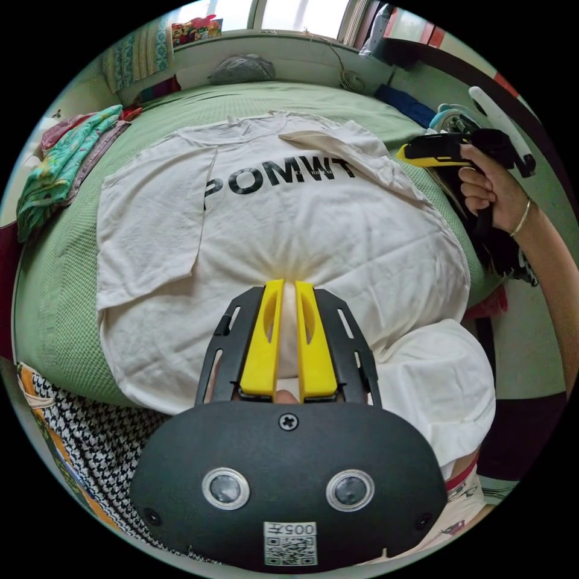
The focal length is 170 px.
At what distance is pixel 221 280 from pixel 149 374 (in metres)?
0.13

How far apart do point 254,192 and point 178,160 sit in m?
0.15

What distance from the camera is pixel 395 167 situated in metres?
0.23

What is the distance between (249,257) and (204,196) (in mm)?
102

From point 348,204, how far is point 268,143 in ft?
0.55

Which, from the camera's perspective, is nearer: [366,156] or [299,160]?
[299,160]

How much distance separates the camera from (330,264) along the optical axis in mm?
169

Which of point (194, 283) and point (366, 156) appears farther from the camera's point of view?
point (366, 156)

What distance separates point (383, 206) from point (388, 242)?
65mm

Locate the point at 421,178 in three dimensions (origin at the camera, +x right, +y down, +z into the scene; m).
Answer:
(0.276, -0.249, 0.248)

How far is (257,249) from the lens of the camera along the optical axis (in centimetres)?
16.5

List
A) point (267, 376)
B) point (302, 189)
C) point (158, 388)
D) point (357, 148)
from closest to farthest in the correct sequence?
1. point (267, 376)
2. point (158, 388)
3. point (302, 189)
4. point (357, 148)

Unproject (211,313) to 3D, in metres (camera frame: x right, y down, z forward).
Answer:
(-0.077, 0.018, 0.149)

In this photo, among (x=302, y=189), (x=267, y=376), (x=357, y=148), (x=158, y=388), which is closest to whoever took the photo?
(x=267, y=376)

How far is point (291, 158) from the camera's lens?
191mm

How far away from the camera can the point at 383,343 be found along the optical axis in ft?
0.58

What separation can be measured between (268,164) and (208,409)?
250 mm

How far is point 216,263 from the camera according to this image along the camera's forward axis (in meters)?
0.16

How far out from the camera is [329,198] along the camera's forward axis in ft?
0.64

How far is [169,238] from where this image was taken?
0.15 m

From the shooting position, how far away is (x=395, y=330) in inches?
6.98

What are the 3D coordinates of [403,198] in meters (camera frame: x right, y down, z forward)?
(0.184, -0.158, 0.219)
